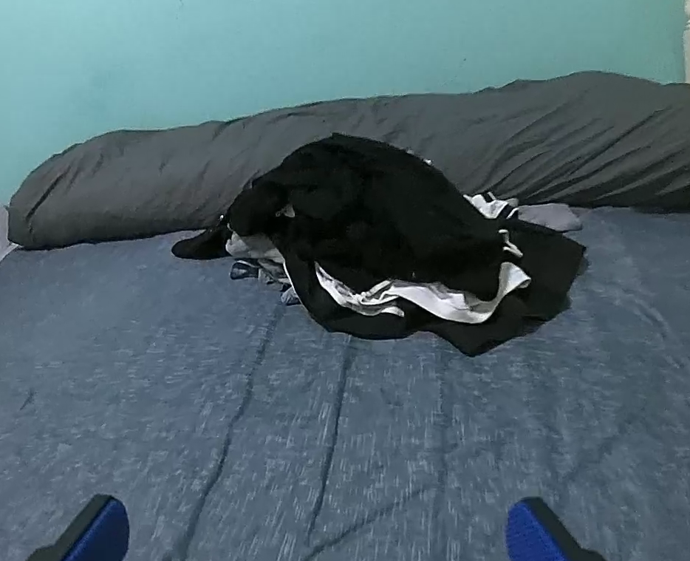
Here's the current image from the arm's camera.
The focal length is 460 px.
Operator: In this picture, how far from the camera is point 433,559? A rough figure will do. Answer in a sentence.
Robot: Point 433,559 sits about 304 mm away.
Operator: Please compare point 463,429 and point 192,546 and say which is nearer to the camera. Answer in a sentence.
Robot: Point 192,546 is closest.
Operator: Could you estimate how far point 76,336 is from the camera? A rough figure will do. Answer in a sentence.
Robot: Point 76,336 sits about 660 mm away.
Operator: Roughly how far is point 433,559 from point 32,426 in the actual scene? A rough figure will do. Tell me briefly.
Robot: Roughly 538 mm in a straight line.
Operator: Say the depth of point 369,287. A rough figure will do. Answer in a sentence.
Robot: It's about 565 mm away.
